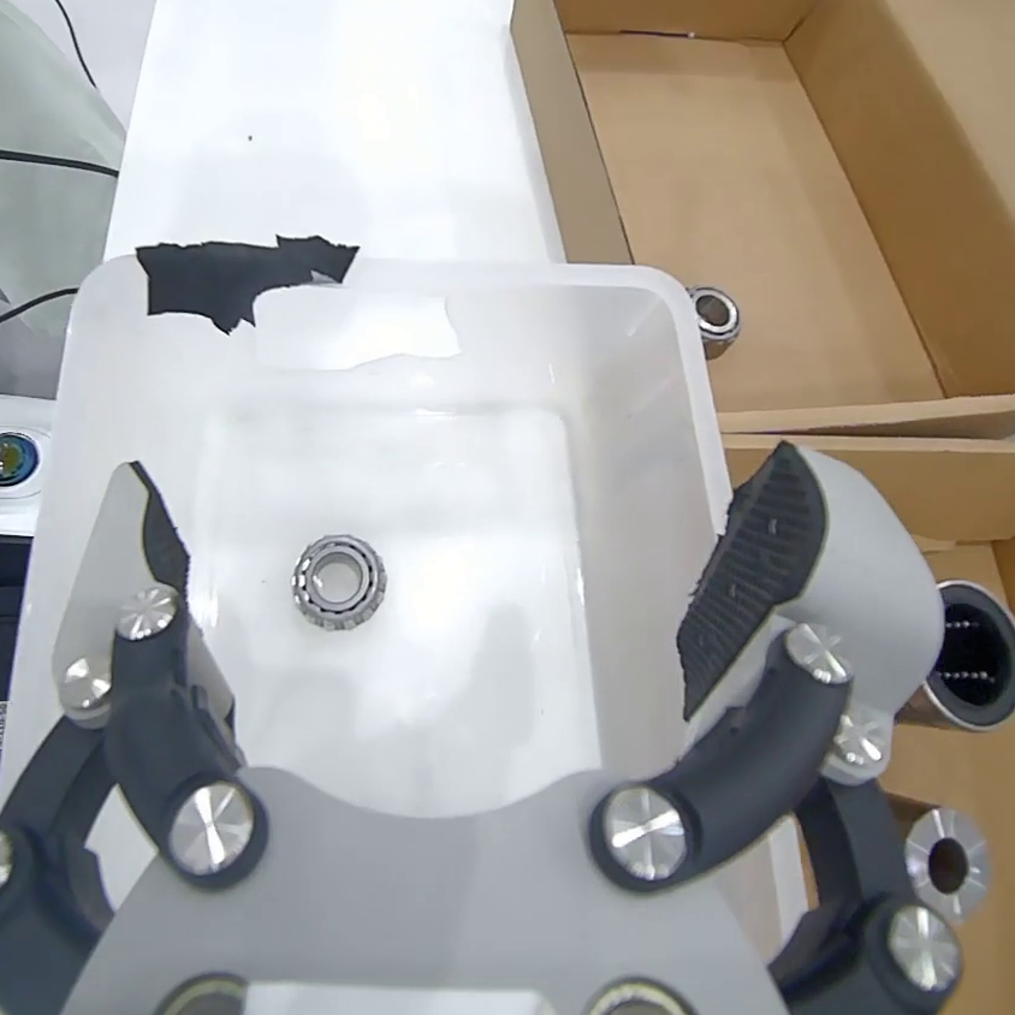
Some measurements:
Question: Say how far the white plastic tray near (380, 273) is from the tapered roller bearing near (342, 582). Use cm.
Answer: 12.3 cm.

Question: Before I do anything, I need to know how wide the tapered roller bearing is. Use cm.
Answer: 3.7 cm.

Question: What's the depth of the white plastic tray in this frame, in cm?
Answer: 18.4 cm.

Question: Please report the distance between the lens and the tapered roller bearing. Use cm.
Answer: 23.3 cm.

